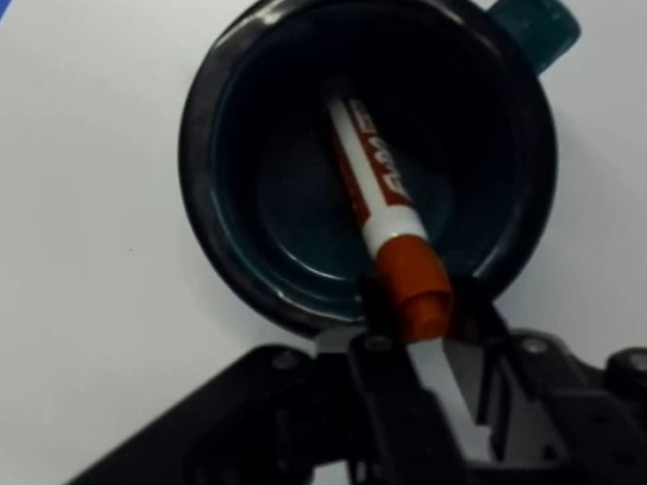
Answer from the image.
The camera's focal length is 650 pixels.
**Seen from the camera, which is farther off, the marker located at column 388, row 200 or the spot at pixel column 35, row 415?**
Probably the spot at pixel column 35, row 415.

**Depth reading at the spot at pixel column 59, row 424? Round it.**
I'd say 0.26 m.

**So how far away from us is the spot at pixel column 69, row 87 in this picture? Round it.**
0.27 m from the camera.

**Find the distance between the spot at pixel column 229, row 384 and the camera. Round it.**
Approximately 0.11 m.

**How far is the marker located at column 388, row 200 away from the spot at pixel column 103, row 470? Round it.**
They're about 0.12 m apart.

